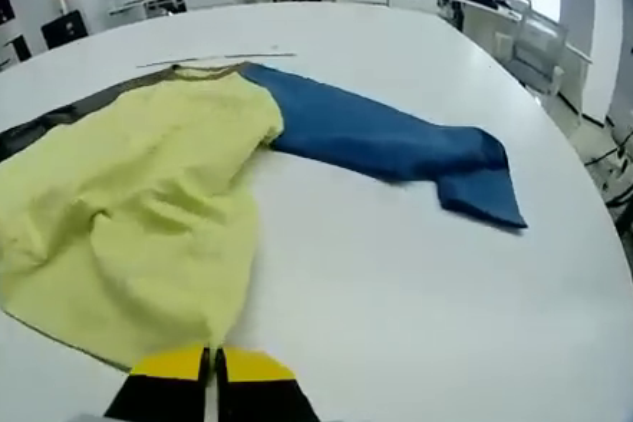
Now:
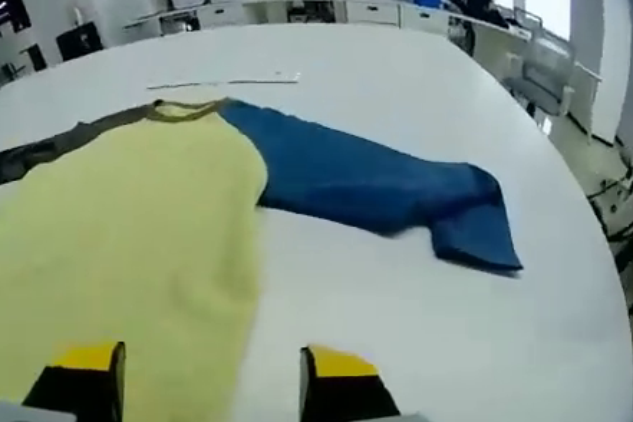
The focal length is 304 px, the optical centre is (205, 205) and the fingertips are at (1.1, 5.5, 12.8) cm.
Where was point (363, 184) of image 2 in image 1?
[372, 138]
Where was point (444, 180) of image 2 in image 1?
[450, 139]
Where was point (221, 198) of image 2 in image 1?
[241, 147]
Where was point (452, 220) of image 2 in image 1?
[457, 177]
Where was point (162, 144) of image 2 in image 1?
[185, 100]
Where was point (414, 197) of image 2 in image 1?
[420, 153]
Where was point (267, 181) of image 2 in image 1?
[283, 131]
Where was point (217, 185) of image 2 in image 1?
[234, 138]
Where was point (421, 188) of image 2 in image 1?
[427, 145]
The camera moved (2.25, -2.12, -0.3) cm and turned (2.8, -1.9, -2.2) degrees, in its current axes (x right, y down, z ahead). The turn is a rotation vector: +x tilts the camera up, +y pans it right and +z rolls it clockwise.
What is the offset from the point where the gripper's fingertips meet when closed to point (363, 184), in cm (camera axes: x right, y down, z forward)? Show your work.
Match in image 1: (372, 138)
Lens distortion: too large to triangulate
Depth by eye ≈ 23.0 cm
Right of the camera ≈ 13.3 cm
Down from the camera ≈ -1.8 cm
From the fingertips = (right, down, depth) − fingertips = (13.3, -1.8, 23.0) − (1.1, 5.5, 12.8) = (12.2, -7.3, 10.2) cm
Is that point where the fingertips would close? no
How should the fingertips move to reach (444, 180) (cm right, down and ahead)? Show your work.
Match in image 1: (450, 139)
Lens distortion: too large to triangulate
Depth by eye ≈ 20.7 cm
Right of the camera ≈ 21.1 cm
Down from the camera ≈ -2.3 cm
From the fingertips = (right, down, depth) − fingertips = (21.1, -2.3, 20.7) − (1.1, 5.5, 12.8) = (20.0, -7.8, 7.9) cm
Is that point where the fingertips would close? no
